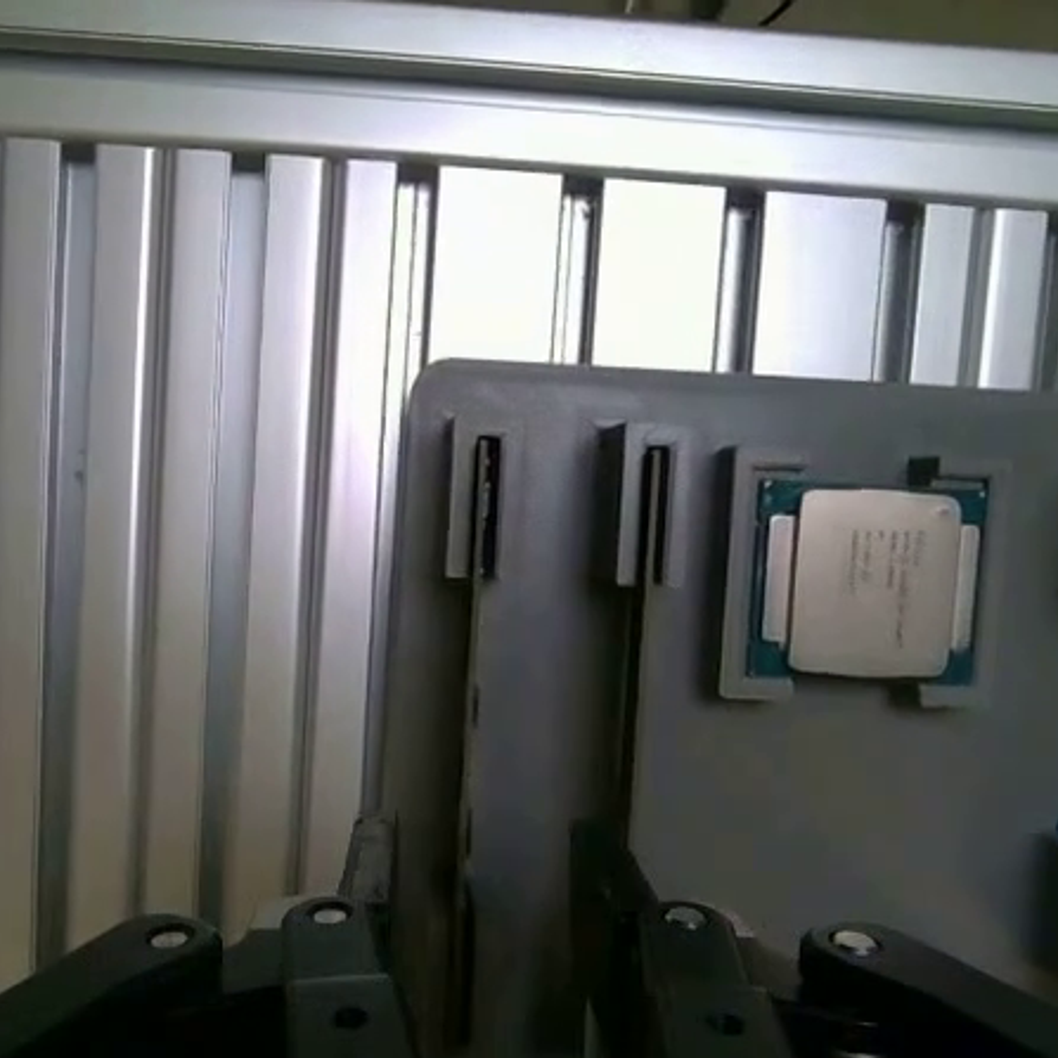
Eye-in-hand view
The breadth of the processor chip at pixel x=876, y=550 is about 3.8 cm.
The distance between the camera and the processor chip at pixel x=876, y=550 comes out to 20.8 cm.
